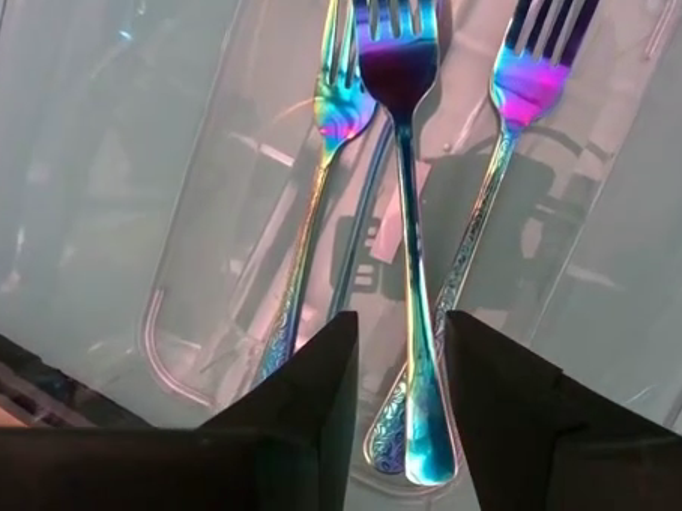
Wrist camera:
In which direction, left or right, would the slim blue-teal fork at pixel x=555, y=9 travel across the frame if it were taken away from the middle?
right
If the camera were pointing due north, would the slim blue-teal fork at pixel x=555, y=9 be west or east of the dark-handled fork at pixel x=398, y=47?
east
